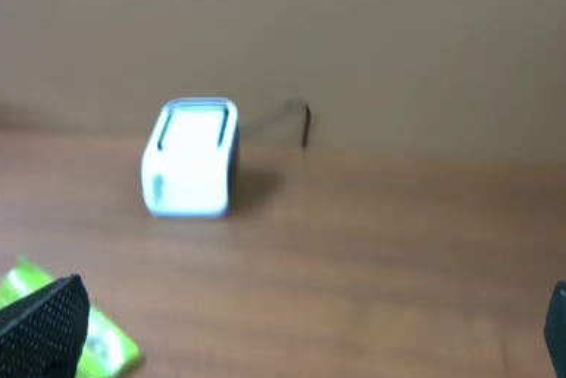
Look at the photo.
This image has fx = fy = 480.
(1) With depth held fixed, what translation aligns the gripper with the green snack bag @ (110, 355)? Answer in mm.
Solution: left by 141 millimeters, then down by 202 millimeters
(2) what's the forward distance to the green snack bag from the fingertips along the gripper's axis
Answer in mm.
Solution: 155 millimeters
